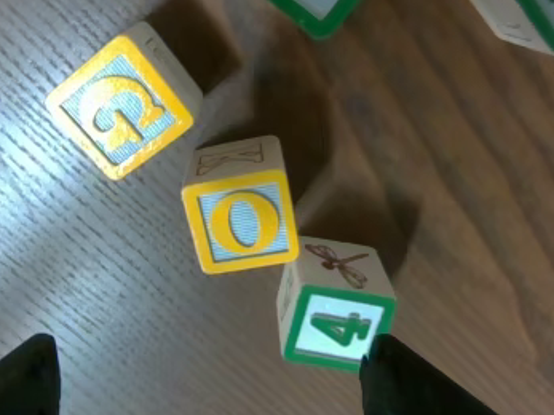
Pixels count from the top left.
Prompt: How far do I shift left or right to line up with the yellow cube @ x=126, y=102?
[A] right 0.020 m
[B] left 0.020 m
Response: B

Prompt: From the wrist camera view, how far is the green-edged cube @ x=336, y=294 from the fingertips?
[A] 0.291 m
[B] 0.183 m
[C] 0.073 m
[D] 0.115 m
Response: C

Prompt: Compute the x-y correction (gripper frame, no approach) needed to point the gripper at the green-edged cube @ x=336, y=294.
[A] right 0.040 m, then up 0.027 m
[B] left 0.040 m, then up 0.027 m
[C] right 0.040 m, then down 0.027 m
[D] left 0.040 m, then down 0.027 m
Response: C

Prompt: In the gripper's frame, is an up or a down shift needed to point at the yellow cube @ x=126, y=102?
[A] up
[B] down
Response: A

